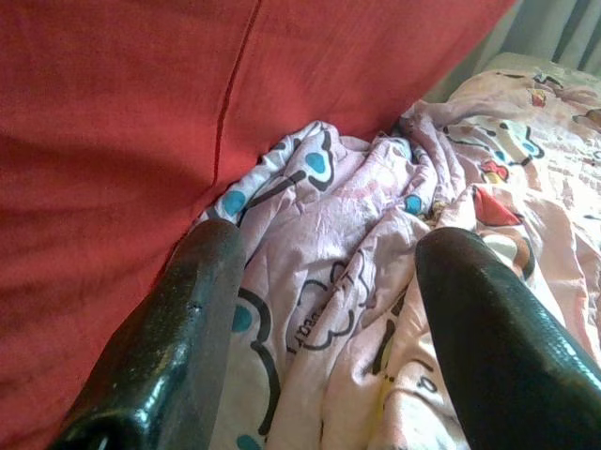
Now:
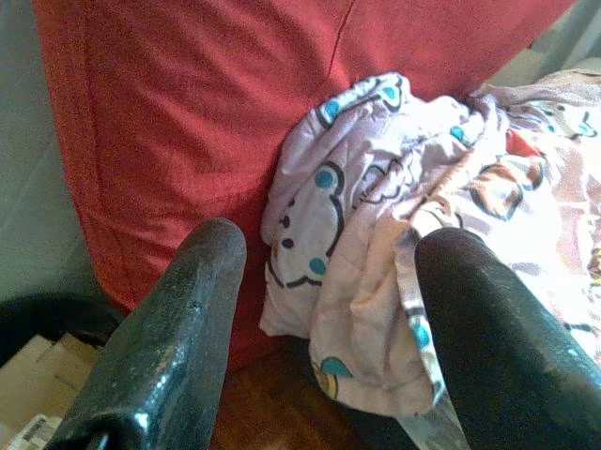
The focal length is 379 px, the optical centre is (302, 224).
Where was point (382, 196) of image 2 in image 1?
[330, 334]
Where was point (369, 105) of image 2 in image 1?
[290, 191]
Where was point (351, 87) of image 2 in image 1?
[260, 162]
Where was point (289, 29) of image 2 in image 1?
[100, 160]
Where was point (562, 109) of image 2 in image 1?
[506, 127]
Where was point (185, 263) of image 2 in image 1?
on the gripper
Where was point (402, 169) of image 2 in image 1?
[352, 283]
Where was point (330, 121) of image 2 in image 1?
[234, 221]
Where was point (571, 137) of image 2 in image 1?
[521, 162]
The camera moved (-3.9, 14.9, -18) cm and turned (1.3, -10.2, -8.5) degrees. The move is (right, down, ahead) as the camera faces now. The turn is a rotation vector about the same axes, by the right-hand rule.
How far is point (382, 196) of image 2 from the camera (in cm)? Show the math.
Match in image 1: (330, 334)
Lens distortion: small
Corrected for the turn = (330, 334) rotated by (-1.3, 10.2, 8.5) degrees = (382, 354)
Shift in y = 354 - 196 = 158 px
Pixels from centre = 354 - 224 = 130 px
Depth = (focal length * move down - pixels from centre * move ahead) / shift = (379 * 14.9 - 130 * (-18)) / 158 = (5647.1 - (-2340)) / 158 = 7987.1 / 158 = 50.6 cm
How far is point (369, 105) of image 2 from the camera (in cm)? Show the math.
Match in image 1: (290, 191)
Lens distortion: small
Corrected for the turn = (290, 191) rotated by (-1.3, 10.2, 8.5) degrees = (362, 203)
Shift in y = 203 - 105 = 98 px
Pixels from centre = 203 - 224 = -21 px
Depth = (focal length * move down - pixels from centre * move ahead) / shift = (379 * 14.9 - (-21) * (-18)) / 98 = (5647.1 - 378) / 98 = 5269.1 / 98 = 53.8 cm
